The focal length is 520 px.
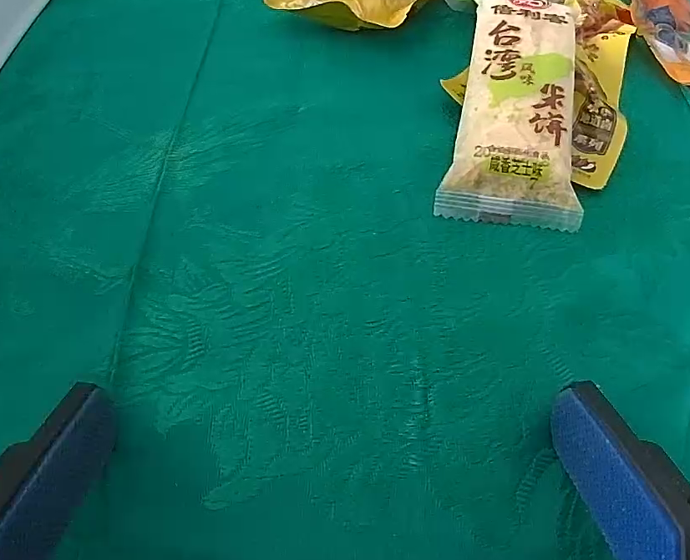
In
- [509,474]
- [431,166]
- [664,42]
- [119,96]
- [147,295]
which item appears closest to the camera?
[509,474]

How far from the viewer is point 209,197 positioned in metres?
0.150

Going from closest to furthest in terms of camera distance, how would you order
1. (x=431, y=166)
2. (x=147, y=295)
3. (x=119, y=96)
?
(x=147, y=295) → (x=431, y=166) → (x=119, y=96)

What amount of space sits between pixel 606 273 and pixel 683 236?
39 millimetres

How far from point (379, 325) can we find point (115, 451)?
2.81 inches

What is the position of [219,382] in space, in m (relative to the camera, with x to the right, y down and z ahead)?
(-0.030, 0.025, 0.118)

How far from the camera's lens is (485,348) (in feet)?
0.405

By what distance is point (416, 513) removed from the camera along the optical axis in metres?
0.102

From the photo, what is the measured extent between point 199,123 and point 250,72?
3.5cm

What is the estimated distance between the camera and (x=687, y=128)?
174 millimetres

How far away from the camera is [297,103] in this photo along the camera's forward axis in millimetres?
174

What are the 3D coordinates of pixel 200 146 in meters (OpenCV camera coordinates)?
(-0.048, -0.044, 0.162)

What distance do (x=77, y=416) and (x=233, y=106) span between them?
0.122 m

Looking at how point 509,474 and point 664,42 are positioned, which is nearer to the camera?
point 509,474

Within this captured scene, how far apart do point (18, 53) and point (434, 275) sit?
23.0 centimetres

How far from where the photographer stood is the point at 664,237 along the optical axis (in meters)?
0.143

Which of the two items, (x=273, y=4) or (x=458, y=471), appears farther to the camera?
(x=273, y=4)

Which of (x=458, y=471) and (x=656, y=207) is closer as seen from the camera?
(x=458, y=471)

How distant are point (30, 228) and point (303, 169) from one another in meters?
0.091

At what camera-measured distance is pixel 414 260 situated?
0.452ft

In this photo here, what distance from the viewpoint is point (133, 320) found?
4.98 inches

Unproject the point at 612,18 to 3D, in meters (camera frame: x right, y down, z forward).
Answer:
(0.136, -0.127, 0.208)

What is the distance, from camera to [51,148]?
0.163 metres
